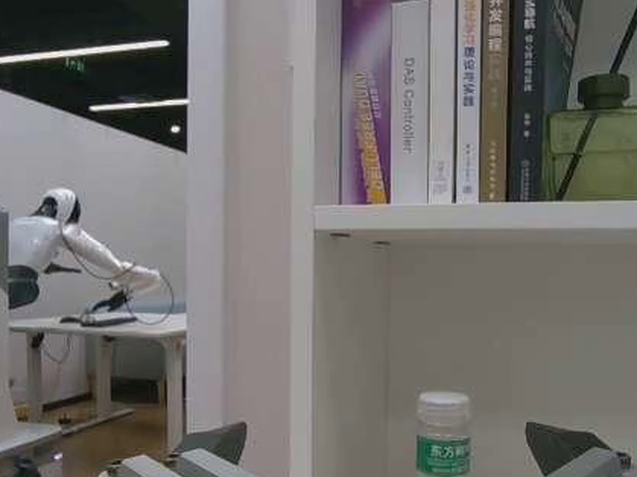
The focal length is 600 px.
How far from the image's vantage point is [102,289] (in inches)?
176.38

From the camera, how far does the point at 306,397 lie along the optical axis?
432 mm

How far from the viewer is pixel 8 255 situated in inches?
97.81

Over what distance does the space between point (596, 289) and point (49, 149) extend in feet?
14.388

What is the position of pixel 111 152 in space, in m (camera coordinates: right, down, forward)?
(-1.623, -0.665, 4.866)

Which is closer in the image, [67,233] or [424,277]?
[424,277]

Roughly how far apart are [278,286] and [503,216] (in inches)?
14.45

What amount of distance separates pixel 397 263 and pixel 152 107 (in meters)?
6.326

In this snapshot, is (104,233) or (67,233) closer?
(67,233)

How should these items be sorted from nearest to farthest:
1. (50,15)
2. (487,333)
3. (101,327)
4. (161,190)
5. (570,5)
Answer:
1. (570,5)
2. (487,333)
3. (101,327)
4. (161,190)
5. (50,15)

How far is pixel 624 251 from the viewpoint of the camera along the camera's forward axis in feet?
1.887

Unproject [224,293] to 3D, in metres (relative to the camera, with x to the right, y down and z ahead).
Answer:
(-0.114, 0.068, 0.728)

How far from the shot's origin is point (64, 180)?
4416 millimetres

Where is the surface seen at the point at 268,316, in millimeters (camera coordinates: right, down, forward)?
(-60, 95, 714)

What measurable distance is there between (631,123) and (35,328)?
3.220 meters

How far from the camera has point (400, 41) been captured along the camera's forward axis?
1.587 feet

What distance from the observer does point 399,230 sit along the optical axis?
1.390 feet

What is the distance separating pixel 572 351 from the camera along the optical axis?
0.587 m

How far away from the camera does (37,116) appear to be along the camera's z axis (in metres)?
4.278

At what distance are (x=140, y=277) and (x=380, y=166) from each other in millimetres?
2548

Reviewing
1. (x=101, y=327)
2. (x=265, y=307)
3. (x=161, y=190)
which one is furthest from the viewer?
(x=161, y=190)

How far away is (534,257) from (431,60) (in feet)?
0.813

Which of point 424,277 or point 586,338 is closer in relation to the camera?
point 586,338
